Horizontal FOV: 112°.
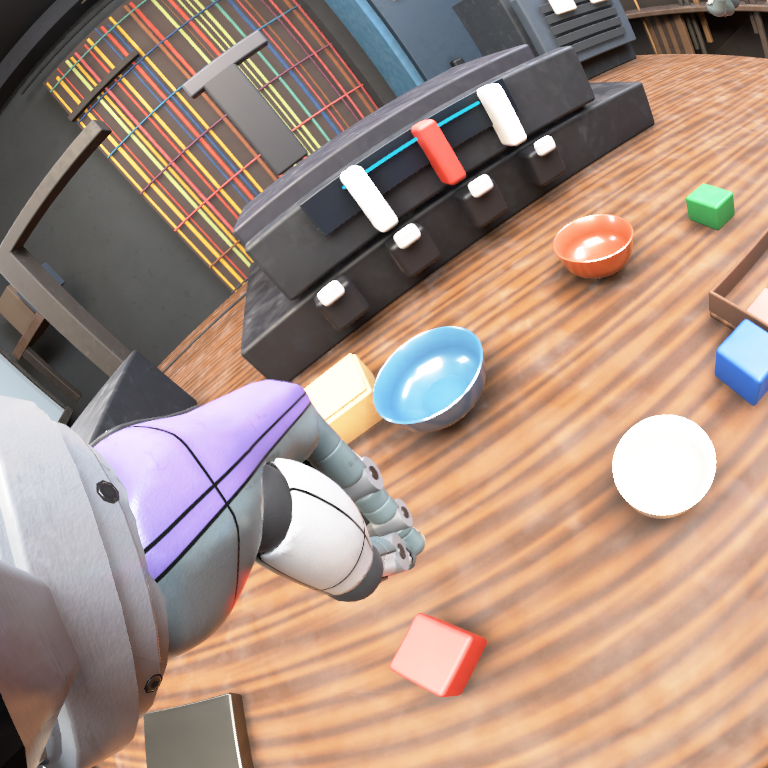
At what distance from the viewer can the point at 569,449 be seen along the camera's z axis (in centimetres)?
30.4

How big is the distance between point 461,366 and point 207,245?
2.463 metres

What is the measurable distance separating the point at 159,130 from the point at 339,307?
236.3 cm

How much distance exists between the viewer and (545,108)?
0.485 m

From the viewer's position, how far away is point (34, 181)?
1718mm

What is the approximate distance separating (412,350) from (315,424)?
329 millimetres

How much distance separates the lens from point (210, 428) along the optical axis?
0.077 metres

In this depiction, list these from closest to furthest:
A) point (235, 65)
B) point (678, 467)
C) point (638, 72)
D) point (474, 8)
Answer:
point (678, 467)
point (235, 65)
point (638, 72)
point (474, 8)

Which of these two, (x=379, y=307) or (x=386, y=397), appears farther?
(x=379, y=307)

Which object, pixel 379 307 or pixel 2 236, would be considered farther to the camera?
pixel 2 236

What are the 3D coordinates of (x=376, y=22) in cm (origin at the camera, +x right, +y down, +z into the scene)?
(-3.9, -188.2, 143.6)

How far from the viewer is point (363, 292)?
0.596 m

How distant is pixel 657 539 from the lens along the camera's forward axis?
21.5 centimetres

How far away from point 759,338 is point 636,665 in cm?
25.9

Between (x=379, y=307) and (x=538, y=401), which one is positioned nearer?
(x=538, y=401)

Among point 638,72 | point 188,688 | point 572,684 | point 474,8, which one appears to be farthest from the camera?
point 474,8

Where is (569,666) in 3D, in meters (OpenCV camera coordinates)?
(0.124, 0.189, 0.195)

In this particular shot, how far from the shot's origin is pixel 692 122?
481mm

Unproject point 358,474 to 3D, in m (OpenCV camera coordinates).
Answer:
(-0.010, 0.036, 0.152)

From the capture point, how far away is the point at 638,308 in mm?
344

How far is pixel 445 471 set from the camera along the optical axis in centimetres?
36.5

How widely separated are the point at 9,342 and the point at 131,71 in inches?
76.63

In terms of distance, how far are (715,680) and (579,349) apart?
12.51 inches
